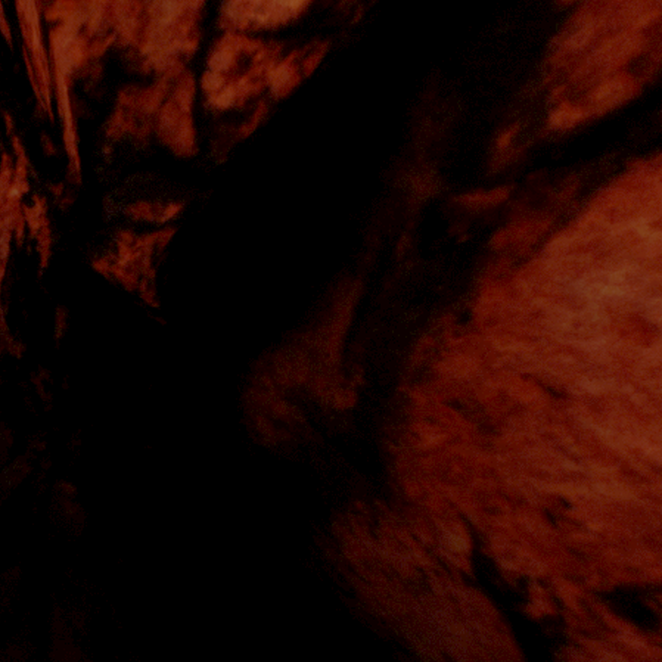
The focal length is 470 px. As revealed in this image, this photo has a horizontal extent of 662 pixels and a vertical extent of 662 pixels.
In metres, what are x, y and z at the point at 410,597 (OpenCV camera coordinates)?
(0.84, 2.90, 5.07)

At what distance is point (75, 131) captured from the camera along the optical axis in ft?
14.2

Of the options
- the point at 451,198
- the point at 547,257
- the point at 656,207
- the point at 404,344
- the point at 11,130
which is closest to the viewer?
the point at 656,207

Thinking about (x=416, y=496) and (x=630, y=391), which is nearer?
(x=630, y=391)

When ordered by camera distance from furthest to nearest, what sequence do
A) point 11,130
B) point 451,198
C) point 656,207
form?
point 11,130 → point 451,198 → point 656,207

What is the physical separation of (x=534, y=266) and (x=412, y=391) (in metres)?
1.52

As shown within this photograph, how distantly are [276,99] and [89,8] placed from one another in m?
1.78

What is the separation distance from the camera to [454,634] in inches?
186

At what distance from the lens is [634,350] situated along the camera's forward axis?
3.52 meters

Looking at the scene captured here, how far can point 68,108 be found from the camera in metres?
4.25

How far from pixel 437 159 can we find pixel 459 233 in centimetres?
65

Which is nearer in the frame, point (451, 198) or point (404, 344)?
point (451, 198)

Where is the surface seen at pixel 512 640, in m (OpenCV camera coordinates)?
(1.59, 2.77, 4.27)

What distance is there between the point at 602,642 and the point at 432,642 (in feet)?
5.78

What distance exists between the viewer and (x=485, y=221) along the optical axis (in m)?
4.02

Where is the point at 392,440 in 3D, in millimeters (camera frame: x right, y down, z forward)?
(601, 1119, 4811)

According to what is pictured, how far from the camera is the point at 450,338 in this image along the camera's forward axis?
14.1ft

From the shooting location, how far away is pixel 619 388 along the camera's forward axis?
3593 millimetres

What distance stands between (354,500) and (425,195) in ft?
11.1

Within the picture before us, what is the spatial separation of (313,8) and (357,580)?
5.77m

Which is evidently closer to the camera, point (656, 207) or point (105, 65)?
point (656, 207)

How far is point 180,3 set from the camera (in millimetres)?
3790

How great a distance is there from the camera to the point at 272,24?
3.61 meters
